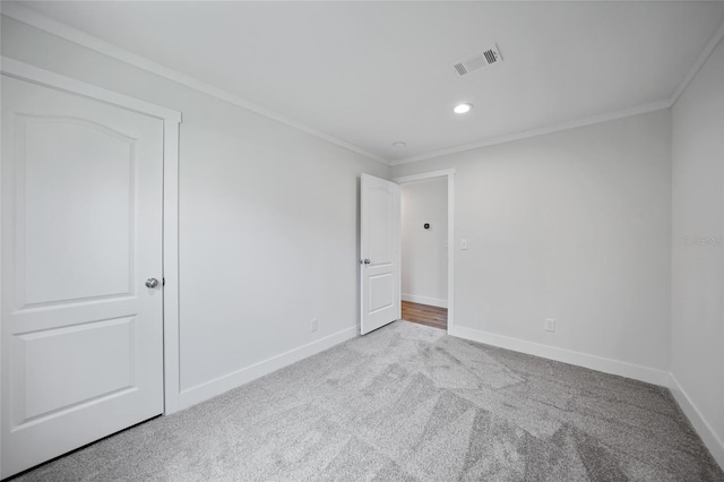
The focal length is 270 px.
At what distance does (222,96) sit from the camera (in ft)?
7.05

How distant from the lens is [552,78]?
1.96m

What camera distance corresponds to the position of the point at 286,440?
165 cm

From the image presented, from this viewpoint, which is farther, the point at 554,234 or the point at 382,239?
the point at 382,239

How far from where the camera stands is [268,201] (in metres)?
2.47

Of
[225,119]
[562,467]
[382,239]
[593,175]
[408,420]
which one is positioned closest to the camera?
[562,467]

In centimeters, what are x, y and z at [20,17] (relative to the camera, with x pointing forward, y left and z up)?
(138, 174, 114)

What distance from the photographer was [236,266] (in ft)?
7.40

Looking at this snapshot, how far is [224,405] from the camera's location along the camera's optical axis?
200 cm

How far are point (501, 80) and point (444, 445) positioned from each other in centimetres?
248

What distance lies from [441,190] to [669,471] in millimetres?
4166

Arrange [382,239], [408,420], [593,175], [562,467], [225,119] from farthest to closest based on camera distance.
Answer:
1. [382,239]
2. [593,175]
3. [225,119]
4. [408,420]
5. [562,467]

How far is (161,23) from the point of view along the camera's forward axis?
1480 millimetres

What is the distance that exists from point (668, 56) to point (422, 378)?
9.29 feet

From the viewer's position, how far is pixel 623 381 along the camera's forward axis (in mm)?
2332

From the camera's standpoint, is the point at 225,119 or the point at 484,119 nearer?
the point at 225,119

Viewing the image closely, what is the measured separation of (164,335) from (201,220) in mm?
844

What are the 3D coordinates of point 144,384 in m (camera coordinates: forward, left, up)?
(1.79, 1.44, -0.95)

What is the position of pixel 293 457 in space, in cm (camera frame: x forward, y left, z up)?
(152, 38, -122)

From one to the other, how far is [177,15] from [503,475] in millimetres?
2952

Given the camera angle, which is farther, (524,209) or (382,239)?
(382,239)

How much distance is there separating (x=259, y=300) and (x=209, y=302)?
418 mm

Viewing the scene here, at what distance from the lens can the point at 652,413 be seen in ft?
6.24
